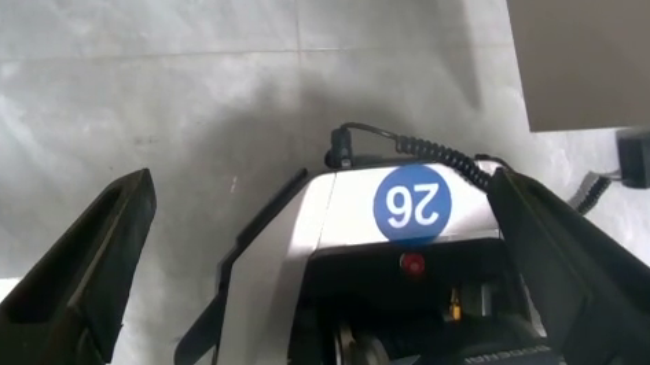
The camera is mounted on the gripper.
point column 389, row 48 depth from viewpoint: 75 centimeters
depth to point column 329, row 222: 49 centimeters
viewer distance to point column 623, row 136: 88 centimeters
distant one of point column 312, row 220, point column 215, row 124: Point column 215, row 124
